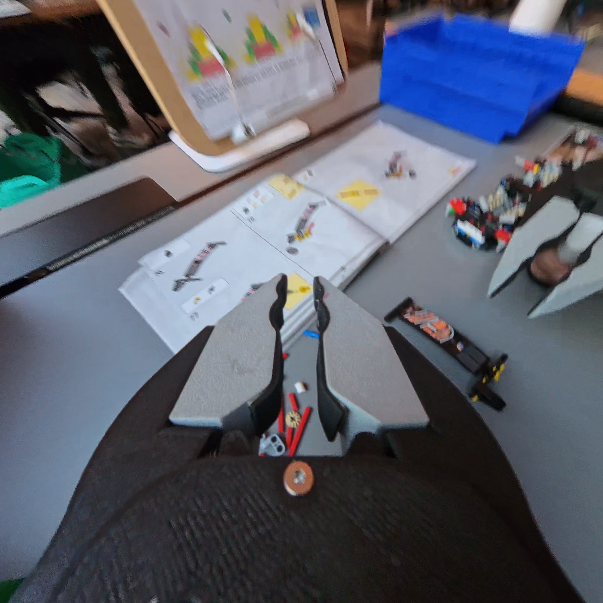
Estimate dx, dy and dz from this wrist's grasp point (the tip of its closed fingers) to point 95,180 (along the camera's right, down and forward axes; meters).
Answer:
(-0.329, -0.179, 0.251)

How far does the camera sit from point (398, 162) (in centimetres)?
42.2

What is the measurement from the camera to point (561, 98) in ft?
1.645

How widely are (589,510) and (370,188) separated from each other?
0.396 m

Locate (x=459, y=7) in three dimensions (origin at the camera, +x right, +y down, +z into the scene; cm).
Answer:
(41.9, -77.9, 66.9)

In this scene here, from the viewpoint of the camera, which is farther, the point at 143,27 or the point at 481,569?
the point at 143,27

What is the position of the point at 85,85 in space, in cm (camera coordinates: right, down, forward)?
(-126.3, -125.9, 147.7)

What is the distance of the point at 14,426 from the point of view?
0.214m

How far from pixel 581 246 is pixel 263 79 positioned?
41.1cm

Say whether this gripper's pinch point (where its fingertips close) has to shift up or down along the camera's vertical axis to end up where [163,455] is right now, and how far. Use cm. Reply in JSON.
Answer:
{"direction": "down", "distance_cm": 5.0}

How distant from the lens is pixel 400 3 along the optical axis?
8.787 ft

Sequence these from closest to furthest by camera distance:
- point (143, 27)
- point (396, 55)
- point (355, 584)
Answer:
1. point (355, 584)
2. point (143, 27)
3. point (396, 55)

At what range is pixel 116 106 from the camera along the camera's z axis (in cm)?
158.8

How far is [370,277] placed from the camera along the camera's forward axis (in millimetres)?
301

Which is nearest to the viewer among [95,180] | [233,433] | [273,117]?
[233,433]

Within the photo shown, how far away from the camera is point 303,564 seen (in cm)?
4.0

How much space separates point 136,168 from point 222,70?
0.218m

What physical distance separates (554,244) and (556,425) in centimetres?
15.4

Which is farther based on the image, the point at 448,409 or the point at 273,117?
the point at 273,117

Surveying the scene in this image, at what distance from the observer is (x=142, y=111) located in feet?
5.723

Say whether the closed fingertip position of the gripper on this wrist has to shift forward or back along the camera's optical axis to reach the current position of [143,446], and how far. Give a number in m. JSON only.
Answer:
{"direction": "back", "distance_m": 0.094}

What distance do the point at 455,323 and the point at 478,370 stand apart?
60 millimetres

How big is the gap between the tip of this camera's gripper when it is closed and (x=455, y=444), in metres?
0.111

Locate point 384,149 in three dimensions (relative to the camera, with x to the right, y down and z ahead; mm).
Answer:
(146, -268, 445)

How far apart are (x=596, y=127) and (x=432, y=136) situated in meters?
0.340

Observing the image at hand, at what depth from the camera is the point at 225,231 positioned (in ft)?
1.086
